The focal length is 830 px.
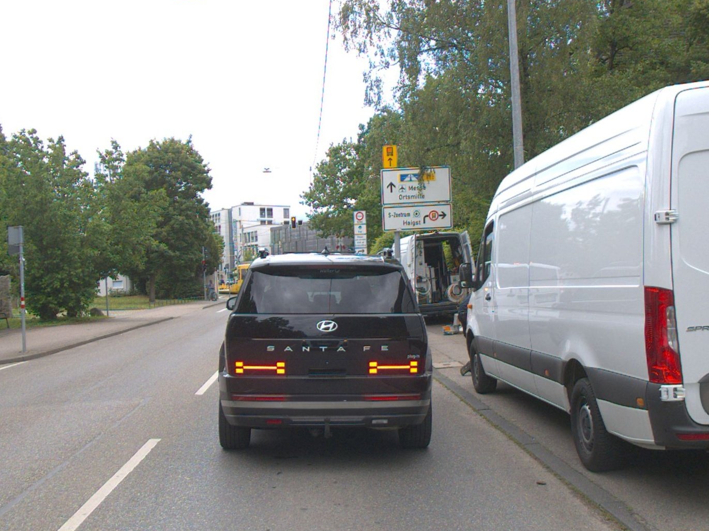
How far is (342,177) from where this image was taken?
6332 cm

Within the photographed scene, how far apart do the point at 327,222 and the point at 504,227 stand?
56.6 meters

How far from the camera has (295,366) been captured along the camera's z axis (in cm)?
670

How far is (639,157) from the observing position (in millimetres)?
5590

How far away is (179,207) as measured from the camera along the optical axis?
58949 mm

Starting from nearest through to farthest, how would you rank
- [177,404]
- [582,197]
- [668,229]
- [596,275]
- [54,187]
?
[668,229] → [596,275] → [582,197] → [177,404] → [54,187]

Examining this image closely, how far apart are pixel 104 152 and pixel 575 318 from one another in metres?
32.4

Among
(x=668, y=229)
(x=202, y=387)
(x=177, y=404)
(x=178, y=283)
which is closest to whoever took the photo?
(x=668, y=229)

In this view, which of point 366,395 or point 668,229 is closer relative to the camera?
point 668,229

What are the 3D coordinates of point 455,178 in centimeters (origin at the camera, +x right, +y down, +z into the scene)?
(320, -263, 2657)

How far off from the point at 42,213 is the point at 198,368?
20.7 meters

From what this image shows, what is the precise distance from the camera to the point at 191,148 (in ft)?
203

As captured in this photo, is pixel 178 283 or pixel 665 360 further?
pixel 178 283

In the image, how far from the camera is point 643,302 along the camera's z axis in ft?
17.8

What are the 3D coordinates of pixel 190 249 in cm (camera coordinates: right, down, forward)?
(-1195, -108, 6048)

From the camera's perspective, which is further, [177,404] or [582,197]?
[177,404]

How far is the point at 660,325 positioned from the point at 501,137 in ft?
51.3

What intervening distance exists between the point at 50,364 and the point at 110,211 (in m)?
17.9

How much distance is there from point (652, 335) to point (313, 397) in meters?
2.69

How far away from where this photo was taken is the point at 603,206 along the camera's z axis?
6175mm

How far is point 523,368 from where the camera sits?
859 centimetres

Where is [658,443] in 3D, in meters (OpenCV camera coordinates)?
(2.02, 1.13, 5.60)

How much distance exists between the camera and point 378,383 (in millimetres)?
6627
